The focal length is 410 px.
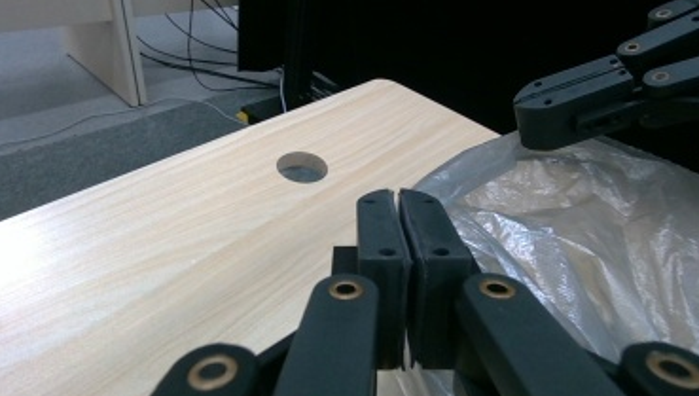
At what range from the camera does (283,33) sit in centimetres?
149.9

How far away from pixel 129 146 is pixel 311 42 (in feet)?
2.344

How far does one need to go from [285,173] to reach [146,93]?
1504 millimetres

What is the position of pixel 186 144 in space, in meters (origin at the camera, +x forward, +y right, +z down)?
(1.443, -0.564, -0.184)

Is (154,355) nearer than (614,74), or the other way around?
(614,74)

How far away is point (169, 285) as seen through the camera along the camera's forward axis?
0.282m

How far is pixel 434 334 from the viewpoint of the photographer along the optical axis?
0.265 feet

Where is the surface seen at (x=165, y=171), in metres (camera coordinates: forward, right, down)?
(0.370, -0.163, -0.024)

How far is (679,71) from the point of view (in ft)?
0.461

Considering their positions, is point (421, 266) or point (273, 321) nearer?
point (421, 266)

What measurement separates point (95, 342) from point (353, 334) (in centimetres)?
24.6

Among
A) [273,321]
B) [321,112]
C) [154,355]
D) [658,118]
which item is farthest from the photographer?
[321,112]

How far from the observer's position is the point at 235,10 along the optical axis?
152.3cm

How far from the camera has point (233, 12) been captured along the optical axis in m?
1.525

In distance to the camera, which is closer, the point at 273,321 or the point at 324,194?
the point at 273,321

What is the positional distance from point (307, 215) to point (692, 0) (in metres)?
0.279

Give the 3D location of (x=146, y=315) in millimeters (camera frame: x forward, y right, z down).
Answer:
(263, -128, 74)

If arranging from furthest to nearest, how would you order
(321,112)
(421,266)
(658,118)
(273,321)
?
(321,112) > (273,321) > (658,118) > (421,266)

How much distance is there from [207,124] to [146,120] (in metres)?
0.209

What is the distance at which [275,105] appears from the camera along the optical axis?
1.689m

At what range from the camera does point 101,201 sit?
0.330 metres

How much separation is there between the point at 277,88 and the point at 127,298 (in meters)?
1.669

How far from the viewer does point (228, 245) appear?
0.317m
